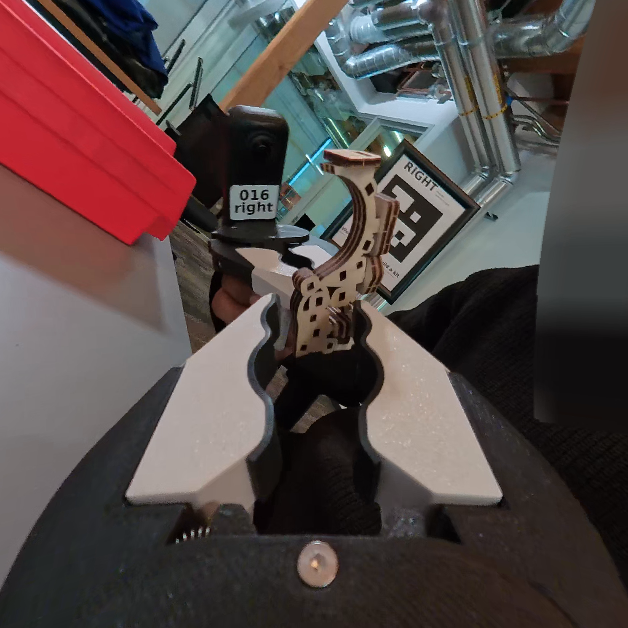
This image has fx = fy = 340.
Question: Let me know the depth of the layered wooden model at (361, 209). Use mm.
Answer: 125 millimeters

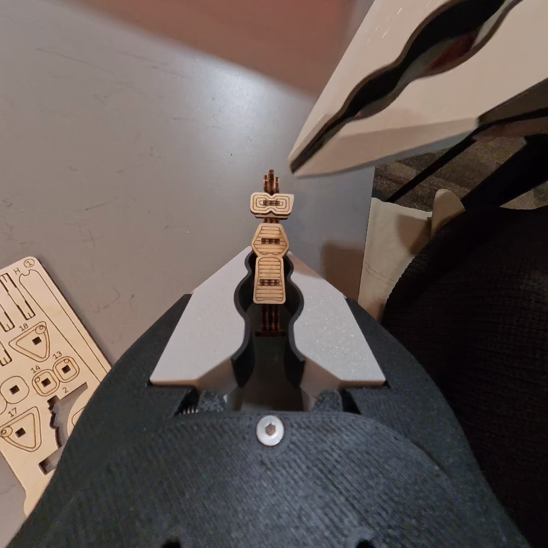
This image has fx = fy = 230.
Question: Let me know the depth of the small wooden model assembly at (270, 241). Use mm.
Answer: 116 millimeters

